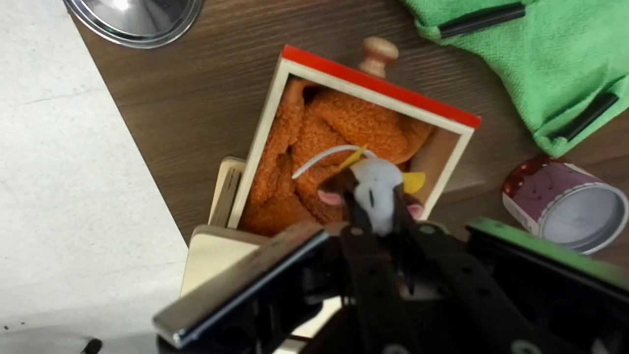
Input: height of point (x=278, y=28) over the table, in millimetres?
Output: 0
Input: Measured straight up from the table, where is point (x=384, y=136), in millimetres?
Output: 74
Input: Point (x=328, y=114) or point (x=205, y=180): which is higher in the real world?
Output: point (x=328, y=114)
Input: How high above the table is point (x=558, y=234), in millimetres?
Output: 49
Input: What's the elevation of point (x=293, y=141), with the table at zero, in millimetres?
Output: 77
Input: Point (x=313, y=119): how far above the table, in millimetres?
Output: 75
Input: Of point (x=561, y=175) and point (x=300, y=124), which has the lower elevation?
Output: point (x=561, y=175)
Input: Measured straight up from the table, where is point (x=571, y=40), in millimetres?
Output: 16
